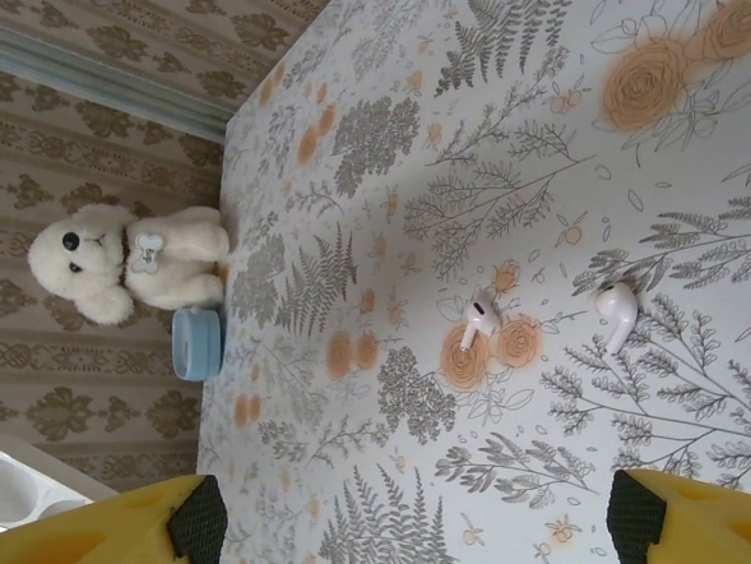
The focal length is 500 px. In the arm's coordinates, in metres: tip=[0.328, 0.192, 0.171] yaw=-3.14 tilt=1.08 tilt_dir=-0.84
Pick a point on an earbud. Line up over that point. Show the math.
Earbud: at (616, 303)
Spot straight below the gripper: (738, 466)
Gap right in the image ~ -0.031 m
Gap up in the image ~ 0.070 m
Image right, in the arm's axes = (cos(yaw), sin(yaw)) = (cos(-3.14), sin(-3.14)) = (-1.000, -0.002)
Image up, in the arm's axes = (-sin(yaw), cos(yaw)) = (0.002, -1.000)
Move = gap right * image right + gap up * image up = -0.031 * (-1.000, -0.002) + 0.070 * (0.002, -1.000) = (0.031, -0.070) m
Goal = tip + move = (0.328, 0.192) + (0.031, -0.070) = (0.359, 0.122) m
Length of the move = sqrt(0.031**2 + (-0.070)**2) = 0.077 m
Lined up before moving (within 0.02 m)? 0.077 >= 0.02, so no
